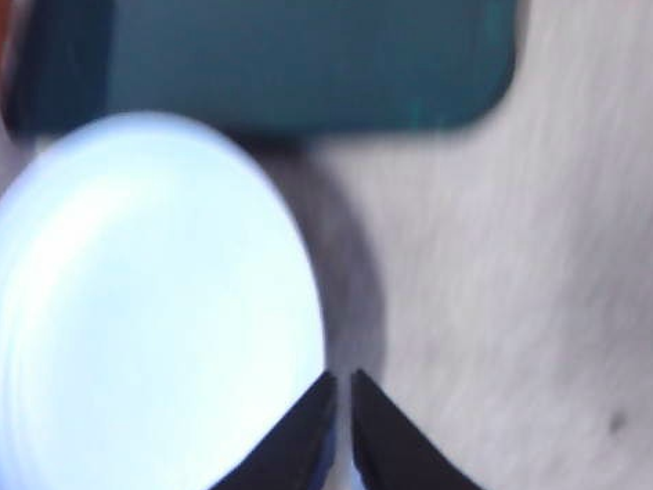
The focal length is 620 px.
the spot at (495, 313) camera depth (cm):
20
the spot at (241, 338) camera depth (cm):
24
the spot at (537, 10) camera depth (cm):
21
